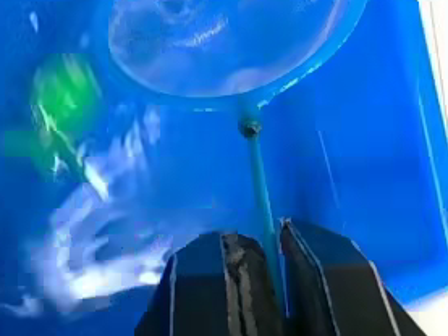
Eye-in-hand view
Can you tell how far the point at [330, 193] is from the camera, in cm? Roughly 23.7 cm
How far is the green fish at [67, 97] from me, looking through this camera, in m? Roughly 0.207 m
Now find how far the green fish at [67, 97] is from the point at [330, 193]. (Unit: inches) Roughly 4.0 in
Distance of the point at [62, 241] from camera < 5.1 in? No
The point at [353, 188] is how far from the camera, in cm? Roughly 22.9 cm
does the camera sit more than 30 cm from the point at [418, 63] No
